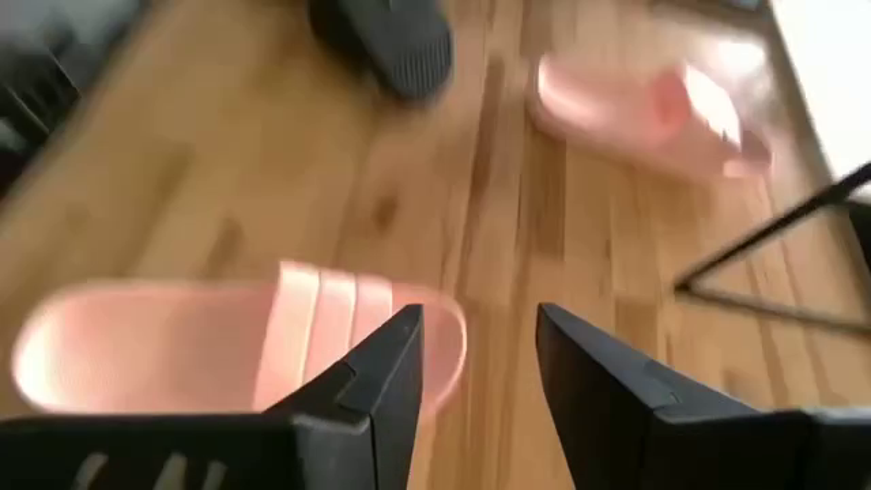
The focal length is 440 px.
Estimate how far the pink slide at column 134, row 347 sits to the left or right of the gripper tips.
20.1 cm to the left.
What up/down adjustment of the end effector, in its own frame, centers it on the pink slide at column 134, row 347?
9.7 cm down.
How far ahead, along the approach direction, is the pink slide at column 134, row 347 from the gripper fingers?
Approx. 13.2 cm.
